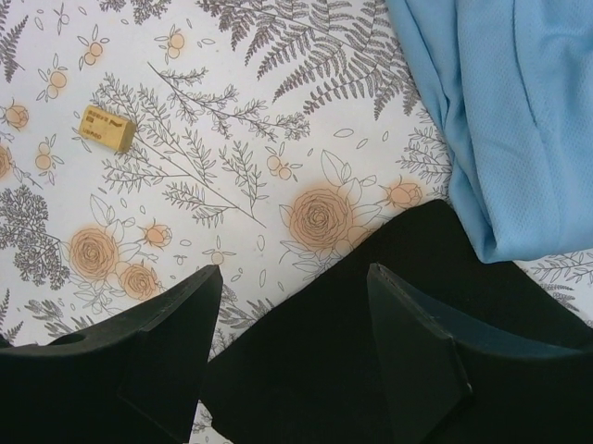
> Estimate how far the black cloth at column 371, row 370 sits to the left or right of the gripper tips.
right: 1.9 in
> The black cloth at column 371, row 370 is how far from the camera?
9.0 in
